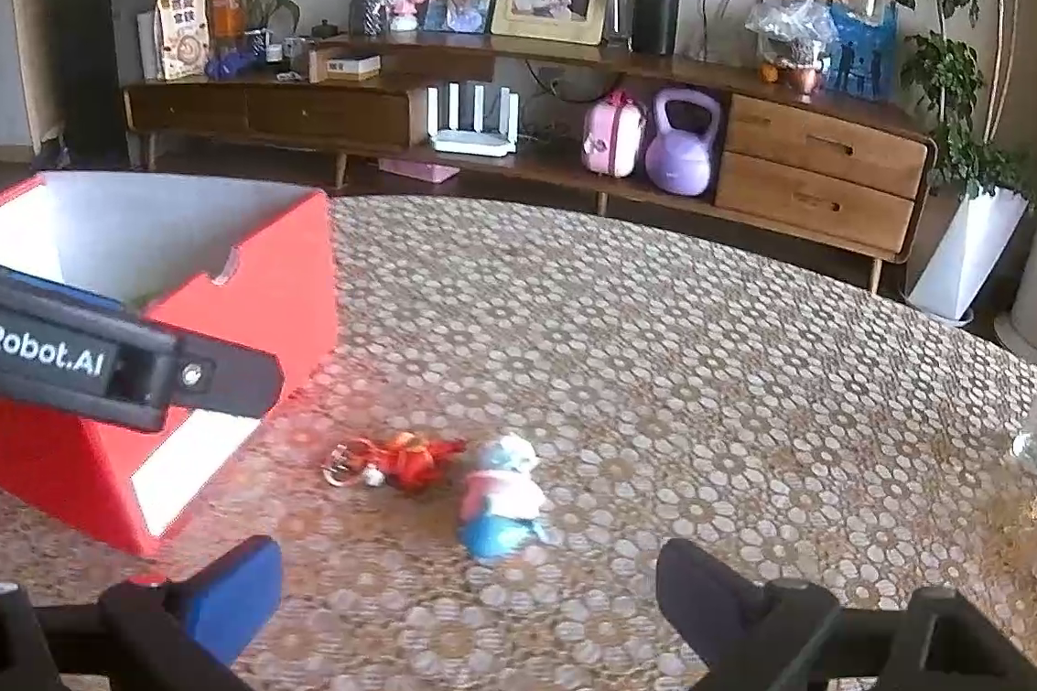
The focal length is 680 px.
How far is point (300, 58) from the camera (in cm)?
184.9
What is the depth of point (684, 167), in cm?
157.9
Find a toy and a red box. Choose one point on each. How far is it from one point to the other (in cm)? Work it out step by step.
Toy: pixel (504, 504), depth: about 29.8 cm
Red box: pixel (235, 260), depth: about 32.5 cm
Gap across the image: about 17.6 cm
Depth gap = 32.5 - 29.8 = 2.7 cm
Distance = sqrt(gap across the image^2 + depth gap^2) = sqrt(17.6^2 + 2.7^2) = 17.8 cm
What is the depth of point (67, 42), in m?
2.07
